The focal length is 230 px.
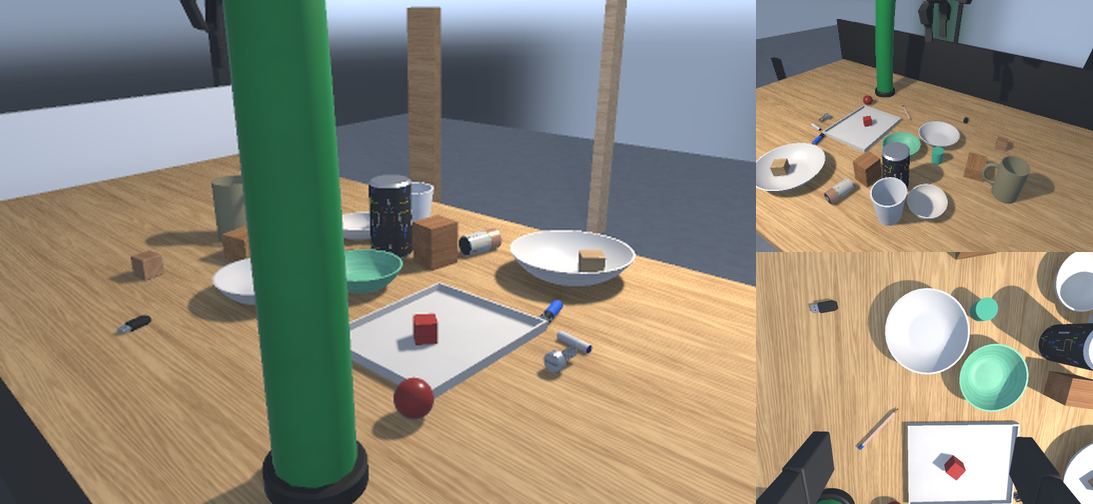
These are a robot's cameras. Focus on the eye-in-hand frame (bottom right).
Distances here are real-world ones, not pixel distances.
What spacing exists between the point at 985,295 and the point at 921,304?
0.362 feet

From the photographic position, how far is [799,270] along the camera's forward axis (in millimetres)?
377

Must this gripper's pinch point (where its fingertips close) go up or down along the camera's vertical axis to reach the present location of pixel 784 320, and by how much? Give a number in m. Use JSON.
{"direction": "up", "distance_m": 0.133}

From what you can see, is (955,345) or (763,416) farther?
(763,416)

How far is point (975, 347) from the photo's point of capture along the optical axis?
0.414 metres

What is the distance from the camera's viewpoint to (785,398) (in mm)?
420

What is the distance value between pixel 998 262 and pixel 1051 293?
0.107 m

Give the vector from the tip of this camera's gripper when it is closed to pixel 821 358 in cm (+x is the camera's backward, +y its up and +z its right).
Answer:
(-30.6, 6.9, -18.1)

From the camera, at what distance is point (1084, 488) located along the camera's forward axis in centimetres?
47.7

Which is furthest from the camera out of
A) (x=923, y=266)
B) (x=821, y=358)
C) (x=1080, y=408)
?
(x=1080, y=408)

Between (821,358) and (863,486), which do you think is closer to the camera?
(821,358)

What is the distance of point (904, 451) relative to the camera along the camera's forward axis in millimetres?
450

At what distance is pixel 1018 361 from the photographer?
397mm

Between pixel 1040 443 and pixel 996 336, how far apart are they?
23.1 cm

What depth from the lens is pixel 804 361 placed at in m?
0.408

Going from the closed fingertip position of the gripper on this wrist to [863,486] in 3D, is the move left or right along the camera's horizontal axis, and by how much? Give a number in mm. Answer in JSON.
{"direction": "left", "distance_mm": 122}

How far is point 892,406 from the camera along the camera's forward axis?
431mm

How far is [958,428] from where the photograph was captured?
1.448 feet

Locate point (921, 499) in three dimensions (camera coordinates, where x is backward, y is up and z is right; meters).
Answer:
(-0.470, -0.247, -0.006)

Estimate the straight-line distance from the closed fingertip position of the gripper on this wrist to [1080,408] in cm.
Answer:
45.8

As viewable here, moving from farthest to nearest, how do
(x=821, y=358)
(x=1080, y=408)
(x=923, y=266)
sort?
(x=1080, y=408) > (x=821, y=358) > (x=923, y=266)

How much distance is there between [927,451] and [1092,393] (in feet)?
0.985

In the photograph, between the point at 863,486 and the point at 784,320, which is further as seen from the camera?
the point at 863,486

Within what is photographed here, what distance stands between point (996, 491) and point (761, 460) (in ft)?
1.536

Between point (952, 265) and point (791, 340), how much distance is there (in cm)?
30.3

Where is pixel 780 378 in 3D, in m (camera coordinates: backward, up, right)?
(-0.412, -0.001, -0.258)

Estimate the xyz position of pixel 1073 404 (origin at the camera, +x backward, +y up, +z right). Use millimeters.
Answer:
(-372, -43, 240)
